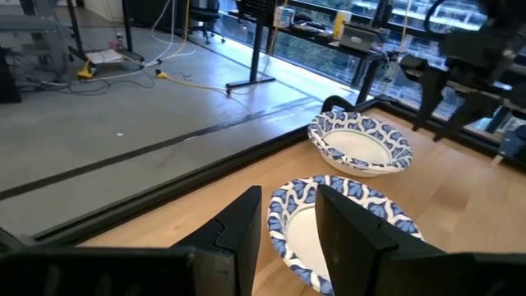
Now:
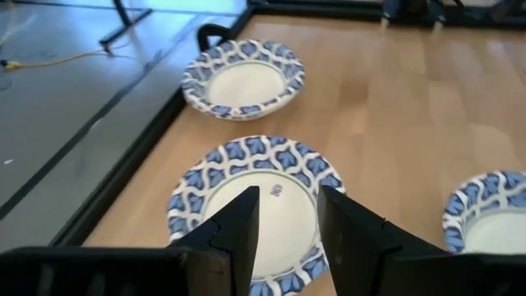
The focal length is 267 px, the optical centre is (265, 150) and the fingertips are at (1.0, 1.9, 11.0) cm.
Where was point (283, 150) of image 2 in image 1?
[377, 203]
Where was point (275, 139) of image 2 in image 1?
[374, 192]
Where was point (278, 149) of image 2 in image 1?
[373, 200]
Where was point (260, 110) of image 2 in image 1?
[367, 166]
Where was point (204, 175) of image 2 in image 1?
[306, 189]
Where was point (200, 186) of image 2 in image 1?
[299, 195]
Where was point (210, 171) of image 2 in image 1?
[311, 189]
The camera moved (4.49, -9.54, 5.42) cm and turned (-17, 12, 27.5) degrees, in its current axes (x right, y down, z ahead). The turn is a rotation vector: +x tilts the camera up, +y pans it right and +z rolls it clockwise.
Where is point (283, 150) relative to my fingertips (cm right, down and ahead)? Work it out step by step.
Same point in image 1: (377, 203)
Lens distortion: small
Without the rotation = (377, 203) rotated by (17, -12, -27.5) degrees = (311, 83)
Disparity in y = 83 - 150 = -67 px
Pixels from centre = 83 - 150 = -67 px
Depth = (focal length * move down - pixels from centre * move ahead) / disparity = (267 * (-9.54) - (-67) * 5.42) / (-67) = (-2547.18 - (-363.14)) / (-67) = -2184.04 / (-67) = 32.6 cm
Right of the camera = (x - centre x) * depth / focal length = (283 - 265) * 32.6 / 267 = 2.2 cm
Down from the camera = (y - centre y) * depth / focal length = (150 - 150) * 32.6 / 267 = 0.0 cm
Offset = (right, down, depth) - fingertips = (2.2, 0.0, 32.6) - (1.0, 1.9, 11.0) = (1.2, -1.9, 21.6) cm
Between the fingers? no
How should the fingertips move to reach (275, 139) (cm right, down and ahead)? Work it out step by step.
Same point in image 1: (374, 192)
Lens distortion: small
Without the rotation = (374, 192) rotated by (17, -12, -27.5) degrees = (305, 75)
Disparity in y = 75 - 139 = -64 px
Pixels from centre = 75 - 150 = -75 px
Depth = (focal length * move down - pixels from centre * move ahead) / disparity = (267 * (-9.54) - (-75) * 5.42) / (-64) = (-2547.18 - (-406.5)) / (-64) = -2140.68 / (-64) = 33.4 cm
Right of the camera = (x - centre x) * depth / focal length = (275 - 265) * 33.4 / 267 = 1.3 cm
Down from the camera = (y - centre y) * depth / focal length = (139 - 150) * 33.4 / 267 = -1.4 cm
Offset = (right, down, depth) - fingertips = (1.3, -1.4, 33.4) - (1.0, 1.9, 11.0) = (0.3, -3.3, 22.4) cm
Between the fingers? no
